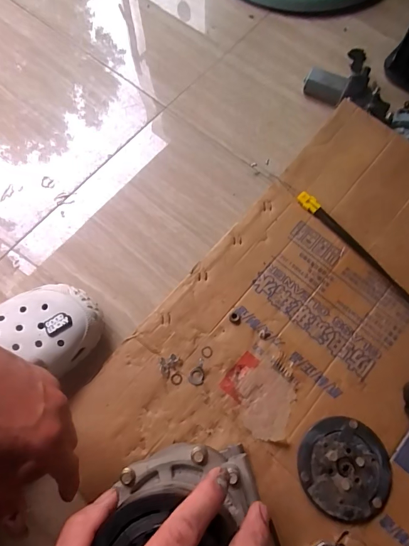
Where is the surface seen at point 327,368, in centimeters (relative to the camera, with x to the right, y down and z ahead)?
(15.3, 11.8, 44.1)

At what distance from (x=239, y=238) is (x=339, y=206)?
0.151 meters

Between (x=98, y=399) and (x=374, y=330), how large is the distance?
1.165ft

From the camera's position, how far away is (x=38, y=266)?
49.3 cm

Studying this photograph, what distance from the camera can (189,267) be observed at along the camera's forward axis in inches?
19.52

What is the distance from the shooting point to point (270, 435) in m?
0.415

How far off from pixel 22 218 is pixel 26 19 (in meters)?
0.386

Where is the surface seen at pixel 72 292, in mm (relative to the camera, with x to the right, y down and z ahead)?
(-161, 23, 435)

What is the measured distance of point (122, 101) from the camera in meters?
0.586

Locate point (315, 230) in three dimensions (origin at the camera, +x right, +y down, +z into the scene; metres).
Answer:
(0.155, -0.060, 0.496)

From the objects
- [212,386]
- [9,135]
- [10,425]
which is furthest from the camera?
[9,135]

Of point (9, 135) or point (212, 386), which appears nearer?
point (212, 386)

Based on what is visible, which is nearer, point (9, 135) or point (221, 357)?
point (221, 357)

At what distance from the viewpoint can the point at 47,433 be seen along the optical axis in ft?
0.844

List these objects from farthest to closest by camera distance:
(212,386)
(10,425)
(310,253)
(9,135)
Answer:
(9,135)
(310,253)
(212,386)
(10,425)

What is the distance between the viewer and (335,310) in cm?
46.3

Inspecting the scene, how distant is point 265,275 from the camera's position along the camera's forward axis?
1.561 feet

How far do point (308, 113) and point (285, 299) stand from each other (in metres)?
0.327

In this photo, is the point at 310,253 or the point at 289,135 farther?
the point at 289,135

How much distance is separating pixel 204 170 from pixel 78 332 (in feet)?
0.979

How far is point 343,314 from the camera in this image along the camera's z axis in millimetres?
461

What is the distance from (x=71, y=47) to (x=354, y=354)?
66.2cm

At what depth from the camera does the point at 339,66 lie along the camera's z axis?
619 mm
